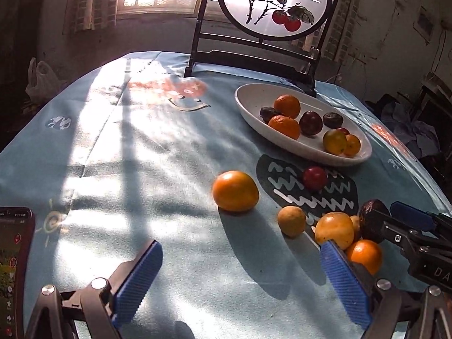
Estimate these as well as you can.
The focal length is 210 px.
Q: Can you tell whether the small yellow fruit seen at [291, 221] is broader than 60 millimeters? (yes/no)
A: no
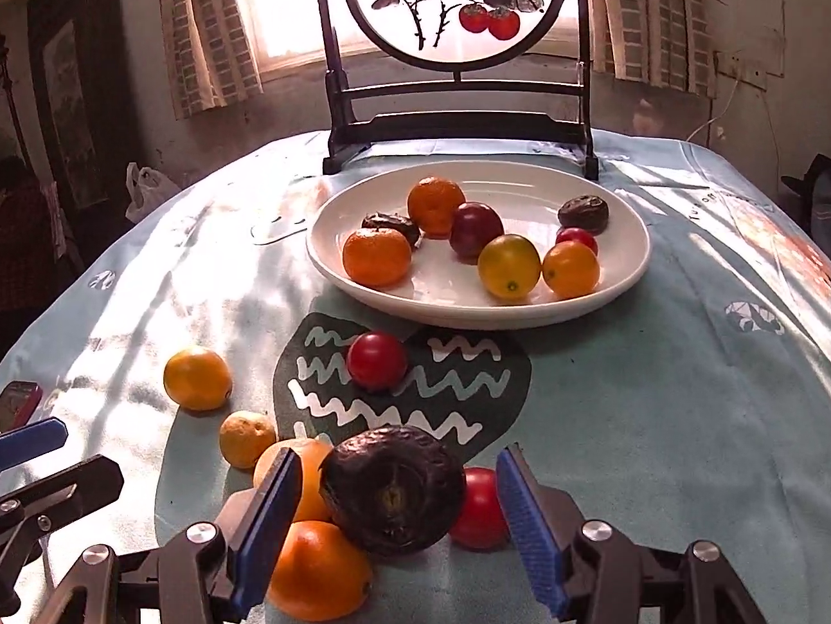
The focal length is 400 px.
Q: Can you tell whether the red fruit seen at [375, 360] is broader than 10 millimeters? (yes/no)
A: yes
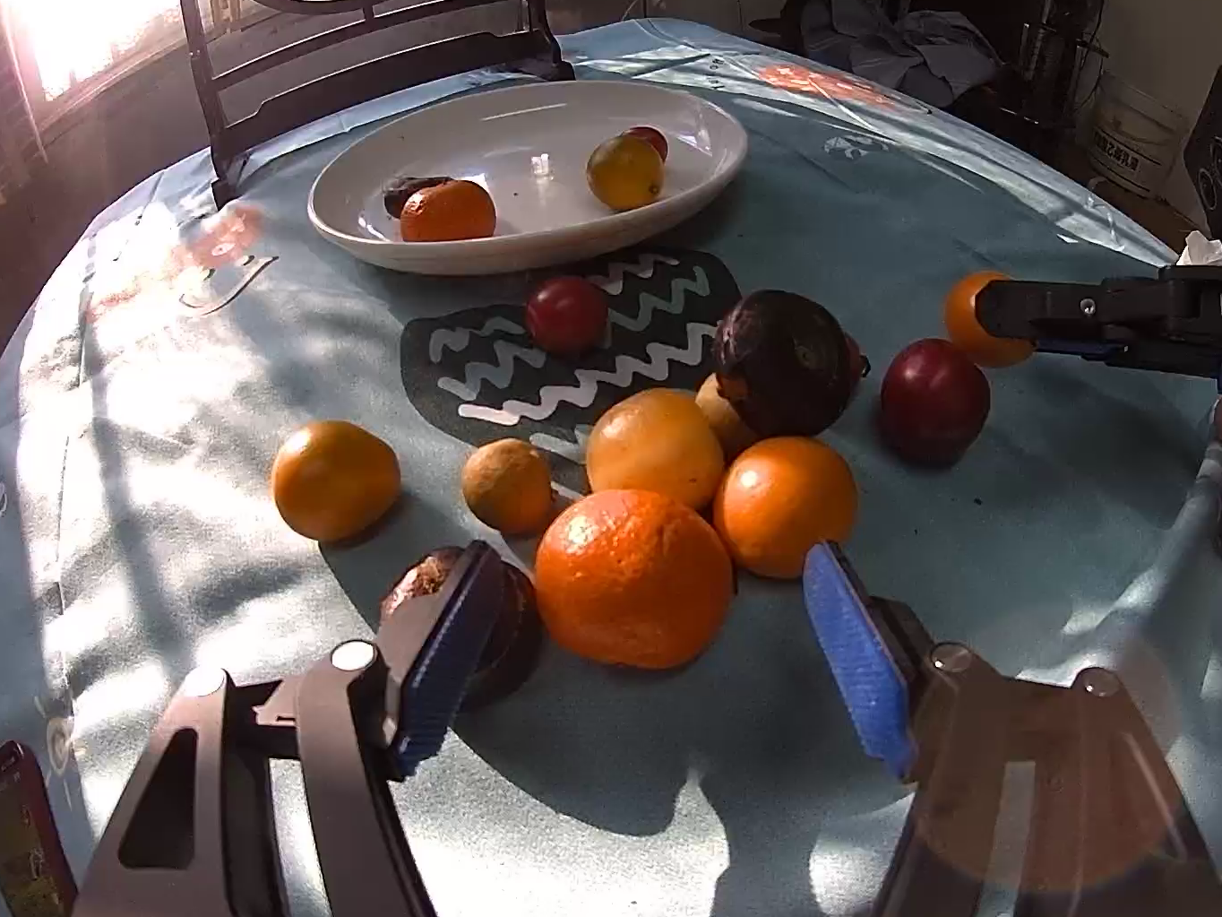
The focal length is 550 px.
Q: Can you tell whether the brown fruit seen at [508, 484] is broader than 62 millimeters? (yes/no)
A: no
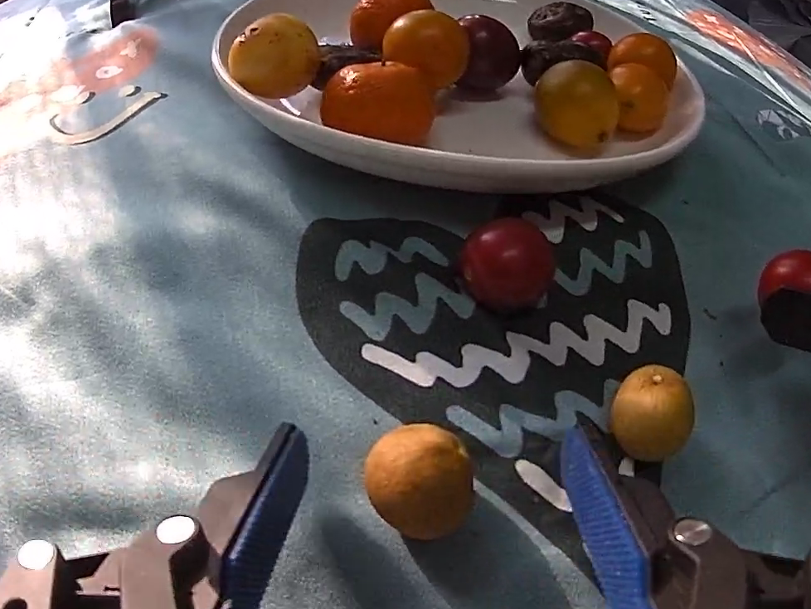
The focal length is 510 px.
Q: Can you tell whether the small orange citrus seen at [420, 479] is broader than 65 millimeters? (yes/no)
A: no
